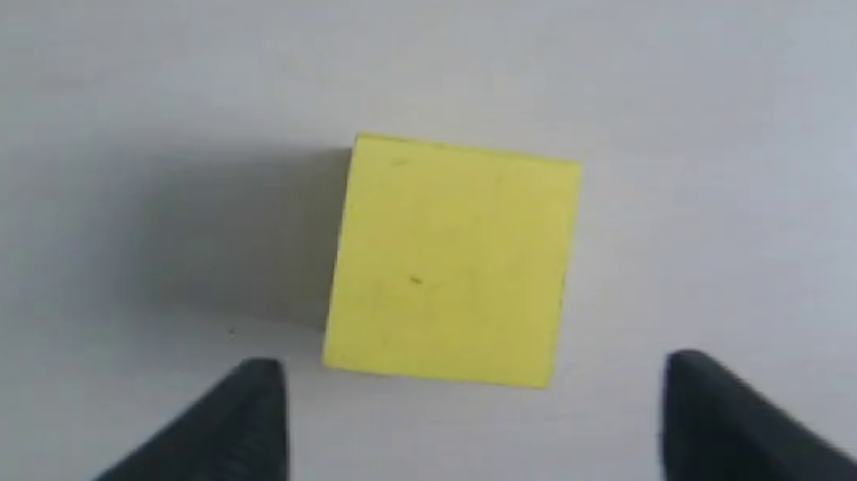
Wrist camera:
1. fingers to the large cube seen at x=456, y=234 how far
about 8.9 centimetres
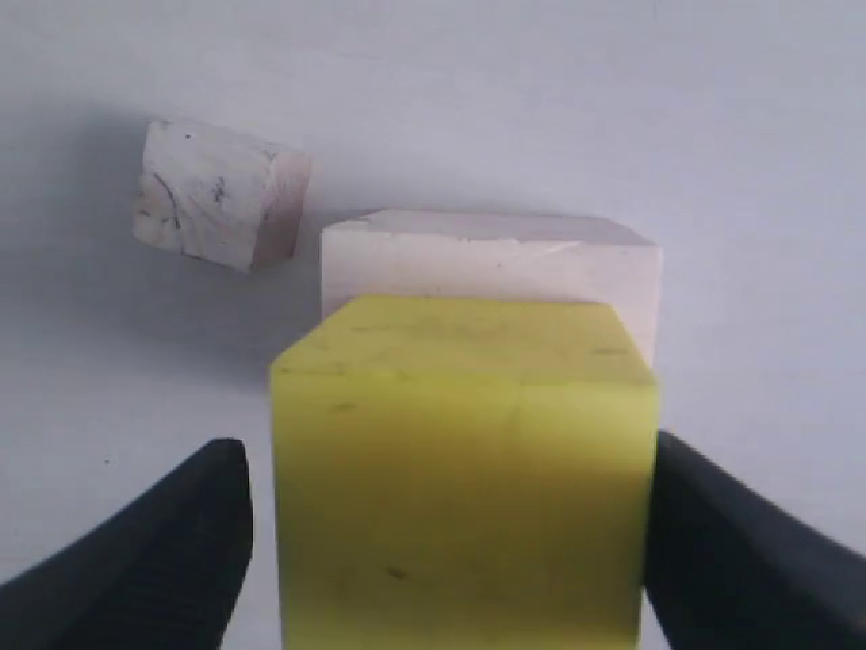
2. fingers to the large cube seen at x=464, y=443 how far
about 2.4 centimetres
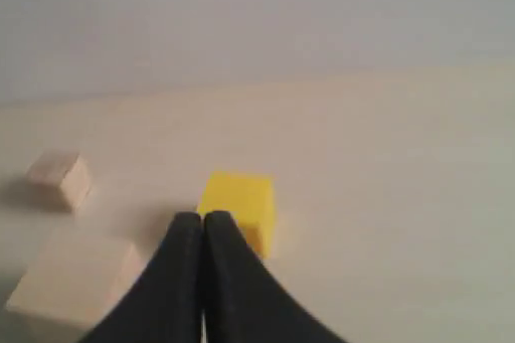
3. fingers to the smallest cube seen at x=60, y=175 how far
about 44.6 centimetres
